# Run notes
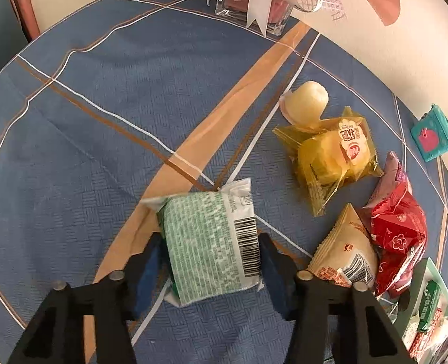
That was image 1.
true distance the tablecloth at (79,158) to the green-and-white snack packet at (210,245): 11.8 cm
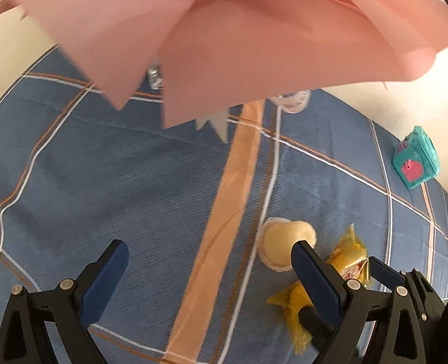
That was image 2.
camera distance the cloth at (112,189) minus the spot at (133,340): 4.8 cm
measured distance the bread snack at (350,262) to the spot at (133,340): 18.1 cm
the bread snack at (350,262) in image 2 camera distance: 12.7 cm
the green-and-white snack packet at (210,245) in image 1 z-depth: 10.2 cm
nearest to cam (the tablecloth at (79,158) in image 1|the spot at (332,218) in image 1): the tablecloth at (79,158) in image 1
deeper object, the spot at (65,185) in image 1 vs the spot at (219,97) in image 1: the spot at (219,97) in image 1
